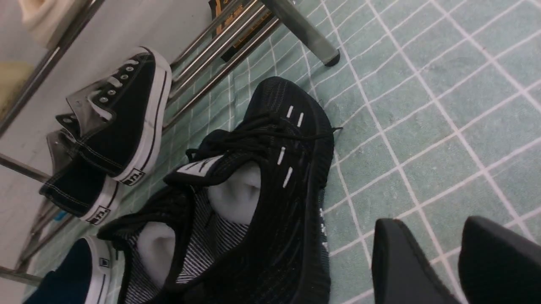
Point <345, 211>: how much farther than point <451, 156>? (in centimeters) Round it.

roughly 4 cm

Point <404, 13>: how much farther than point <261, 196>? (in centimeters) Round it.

roughly 13 cm

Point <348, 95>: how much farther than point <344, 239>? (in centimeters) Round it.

roughly 9 cm

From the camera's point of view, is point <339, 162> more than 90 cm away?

no

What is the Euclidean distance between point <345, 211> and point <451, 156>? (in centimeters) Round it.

roughly 9 cm

